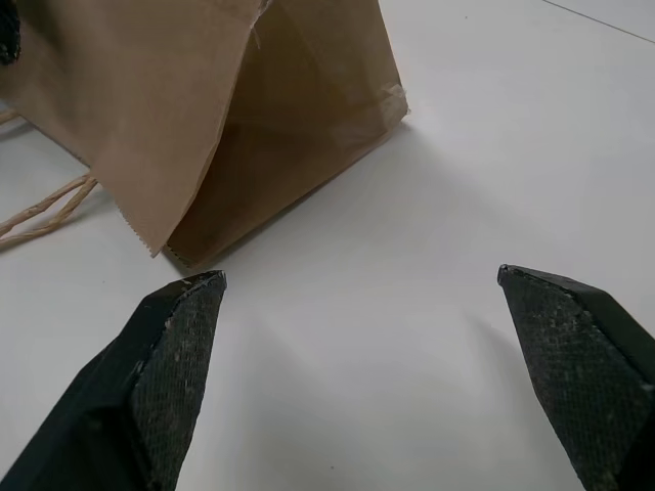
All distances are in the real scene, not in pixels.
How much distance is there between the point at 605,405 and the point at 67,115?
222 millimetres

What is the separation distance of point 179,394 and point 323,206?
0.359ft

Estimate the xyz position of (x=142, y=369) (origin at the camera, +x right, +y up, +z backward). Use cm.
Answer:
(-2.7, -1.9, -6.0)

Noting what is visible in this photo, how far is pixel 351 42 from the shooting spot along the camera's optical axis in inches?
5.96

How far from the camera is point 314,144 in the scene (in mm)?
180

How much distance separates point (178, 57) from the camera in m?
0.130

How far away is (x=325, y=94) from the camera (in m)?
0.164

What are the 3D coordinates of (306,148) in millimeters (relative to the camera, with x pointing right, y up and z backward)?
(-7, 43, -179)

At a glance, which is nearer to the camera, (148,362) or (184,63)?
(148,362)

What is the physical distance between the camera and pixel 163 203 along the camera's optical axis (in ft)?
0.453

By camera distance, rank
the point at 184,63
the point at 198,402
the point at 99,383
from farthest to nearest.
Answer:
the point at 184,63 > the point at 198,402 > the point at 99,383

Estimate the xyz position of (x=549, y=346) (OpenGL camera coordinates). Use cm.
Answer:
(4.6, -2.0, -8.1)

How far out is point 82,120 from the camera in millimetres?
179

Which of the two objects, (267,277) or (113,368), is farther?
(267,277)

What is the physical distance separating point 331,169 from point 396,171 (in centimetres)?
2.9

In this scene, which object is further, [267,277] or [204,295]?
[267,277]

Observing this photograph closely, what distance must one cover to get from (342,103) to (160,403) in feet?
0.463

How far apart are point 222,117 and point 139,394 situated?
0.087m

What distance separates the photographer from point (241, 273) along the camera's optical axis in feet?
0.491

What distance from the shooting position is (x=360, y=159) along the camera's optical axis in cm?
18.5

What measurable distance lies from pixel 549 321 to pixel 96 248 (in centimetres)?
15.6

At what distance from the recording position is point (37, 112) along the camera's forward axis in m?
0.197

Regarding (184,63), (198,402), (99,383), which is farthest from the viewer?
(184,63)
